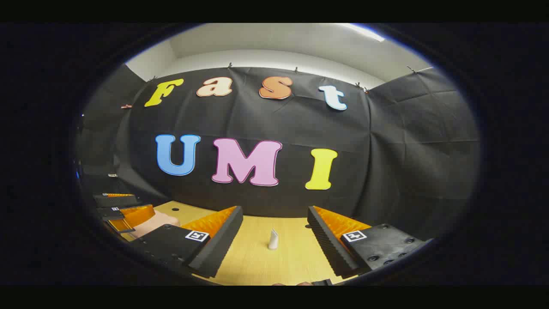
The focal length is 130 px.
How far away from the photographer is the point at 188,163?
62.2cm

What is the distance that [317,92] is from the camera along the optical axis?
0.65 meters

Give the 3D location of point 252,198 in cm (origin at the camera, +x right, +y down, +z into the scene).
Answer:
(-12.3, 21.3, 70.1)

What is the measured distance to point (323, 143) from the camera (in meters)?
0.69

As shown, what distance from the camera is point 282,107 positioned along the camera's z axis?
25.34 inches

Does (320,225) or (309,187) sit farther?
(309,187)

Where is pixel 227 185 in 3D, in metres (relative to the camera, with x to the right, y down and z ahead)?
(-0.262, 0.127, 0.674)

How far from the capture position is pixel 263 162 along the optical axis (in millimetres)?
669

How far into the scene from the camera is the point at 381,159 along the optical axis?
659 millimetres

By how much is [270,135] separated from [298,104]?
0.27 meters

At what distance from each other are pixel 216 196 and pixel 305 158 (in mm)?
558

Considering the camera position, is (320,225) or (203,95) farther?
(203,95)

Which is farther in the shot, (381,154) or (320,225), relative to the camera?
(381,154)

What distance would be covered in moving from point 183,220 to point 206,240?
30.81 inches

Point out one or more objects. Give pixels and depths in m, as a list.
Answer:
- small white tube [273, 239]: 0.432 m

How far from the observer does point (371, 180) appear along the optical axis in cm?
68.8

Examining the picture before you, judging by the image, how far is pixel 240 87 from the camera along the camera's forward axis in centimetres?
60.5

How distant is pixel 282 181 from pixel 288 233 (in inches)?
13.22
